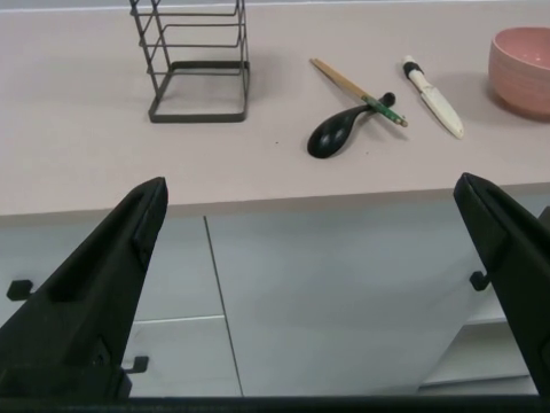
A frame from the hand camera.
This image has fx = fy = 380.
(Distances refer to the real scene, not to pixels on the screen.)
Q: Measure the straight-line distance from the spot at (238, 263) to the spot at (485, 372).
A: 28.4 inches
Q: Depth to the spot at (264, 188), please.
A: 14.1 inches
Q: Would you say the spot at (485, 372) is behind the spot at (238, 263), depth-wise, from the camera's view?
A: yes
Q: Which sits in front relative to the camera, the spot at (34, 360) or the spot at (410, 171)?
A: the spot at (34, 360)
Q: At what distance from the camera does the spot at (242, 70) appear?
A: 21.6 inches
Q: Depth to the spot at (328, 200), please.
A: 13.9 inches
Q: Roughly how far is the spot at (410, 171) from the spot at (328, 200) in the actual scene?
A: 3.7 inches
